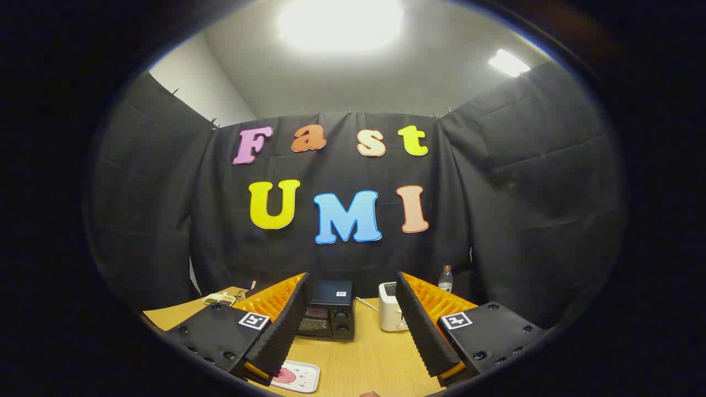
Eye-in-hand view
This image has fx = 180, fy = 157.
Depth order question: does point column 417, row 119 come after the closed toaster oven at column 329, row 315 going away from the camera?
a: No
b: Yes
b
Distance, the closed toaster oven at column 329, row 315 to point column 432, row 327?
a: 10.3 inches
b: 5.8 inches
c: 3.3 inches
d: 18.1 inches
d
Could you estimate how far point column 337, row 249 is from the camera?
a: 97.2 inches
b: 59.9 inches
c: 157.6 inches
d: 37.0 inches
d
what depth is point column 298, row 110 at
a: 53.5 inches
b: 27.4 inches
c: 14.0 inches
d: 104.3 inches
d
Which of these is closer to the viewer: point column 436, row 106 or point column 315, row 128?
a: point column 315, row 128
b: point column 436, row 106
a
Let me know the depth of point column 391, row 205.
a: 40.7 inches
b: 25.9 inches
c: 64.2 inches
a
